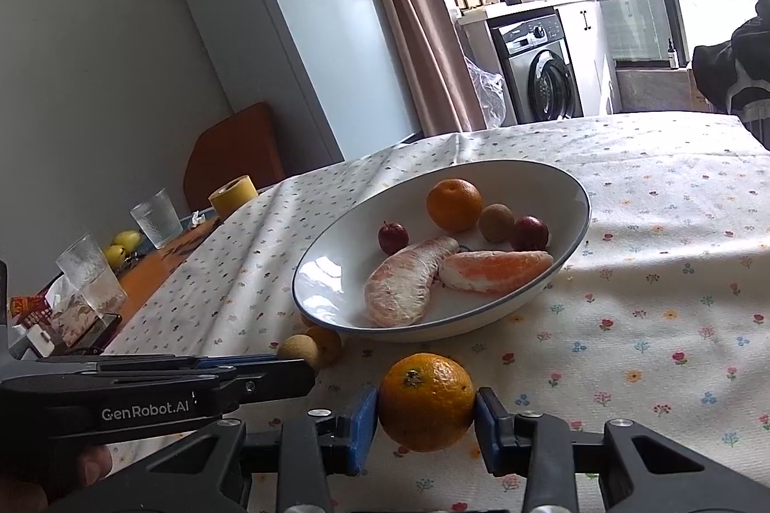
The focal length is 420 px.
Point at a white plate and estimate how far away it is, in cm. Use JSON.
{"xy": [333, 272], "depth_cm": 31.1}
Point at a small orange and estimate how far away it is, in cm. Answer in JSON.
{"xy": [427, 394], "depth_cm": 12.7}
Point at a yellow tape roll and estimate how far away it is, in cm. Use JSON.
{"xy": [240, 191], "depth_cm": 62.7}
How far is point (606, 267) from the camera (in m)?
0.238
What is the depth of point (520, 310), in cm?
24.2
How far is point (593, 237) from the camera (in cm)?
27.4
